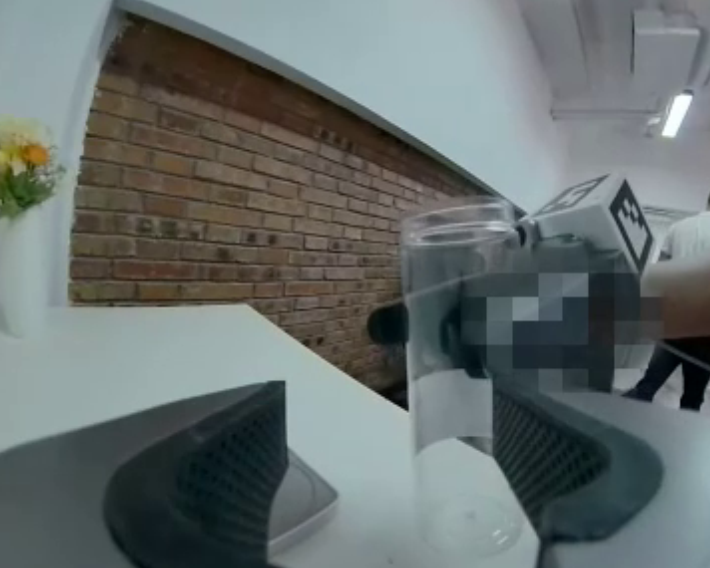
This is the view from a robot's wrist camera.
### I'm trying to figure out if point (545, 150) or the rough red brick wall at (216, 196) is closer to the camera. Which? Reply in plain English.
The rough red brick wall at (216, 196), I think.

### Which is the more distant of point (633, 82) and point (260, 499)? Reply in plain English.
Point (633, 82), it's more distant.

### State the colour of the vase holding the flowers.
The vase is white.

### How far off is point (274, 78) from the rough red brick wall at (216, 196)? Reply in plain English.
About 0.40m, straight-line.

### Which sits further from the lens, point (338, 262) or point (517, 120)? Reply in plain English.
Point (517, 120) is deeper.

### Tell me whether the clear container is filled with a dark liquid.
No, it isn't.

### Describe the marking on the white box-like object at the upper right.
Black-and-white square marker patterns

